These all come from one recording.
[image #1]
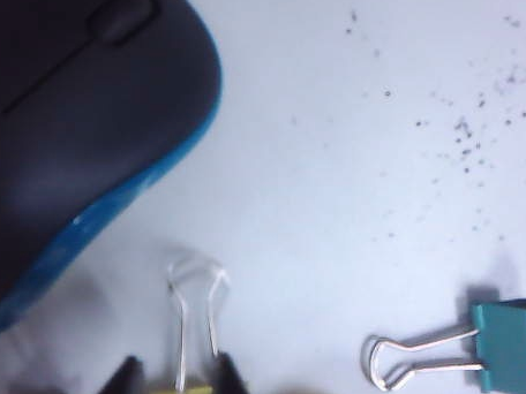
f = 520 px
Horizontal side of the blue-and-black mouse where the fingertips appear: right
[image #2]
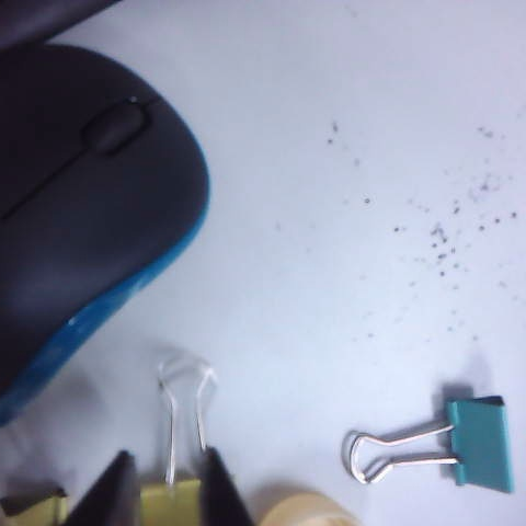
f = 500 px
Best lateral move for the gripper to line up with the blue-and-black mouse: left.
